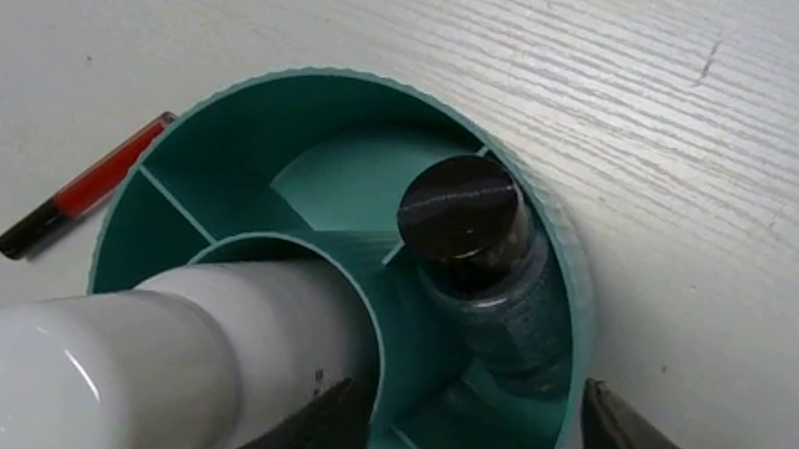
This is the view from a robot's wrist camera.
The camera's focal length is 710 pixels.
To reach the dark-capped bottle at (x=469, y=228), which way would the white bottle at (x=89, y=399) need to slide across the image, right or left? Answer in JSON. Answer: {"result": "right"}
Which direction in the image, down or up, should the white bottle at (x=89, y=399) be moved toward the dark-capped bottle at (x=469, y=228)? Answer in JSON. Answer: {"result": "up"}
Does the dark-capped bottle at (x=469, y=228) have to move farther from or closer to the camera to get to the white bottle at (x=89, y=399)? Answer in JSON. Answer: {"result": "closer"}
